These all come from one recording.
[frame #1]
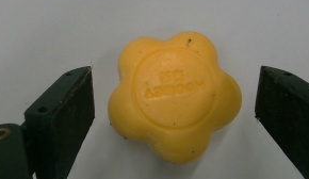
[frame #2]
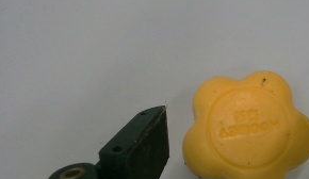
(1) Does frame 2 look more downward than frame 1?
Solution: No
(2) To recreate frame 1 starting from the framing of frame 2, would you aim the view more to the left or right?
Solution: Right
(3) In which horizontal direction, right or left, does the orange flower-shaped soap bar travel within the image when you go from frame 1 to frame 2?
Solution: Right
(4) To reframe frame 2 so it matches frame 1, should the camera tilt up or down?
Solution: Down
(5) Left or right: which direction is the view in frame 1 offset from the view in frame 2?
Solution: Right
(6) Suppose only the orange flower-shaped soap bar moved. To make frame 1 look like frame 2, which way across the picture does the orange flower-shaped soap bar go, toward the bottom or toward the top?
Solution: Toward the bottom
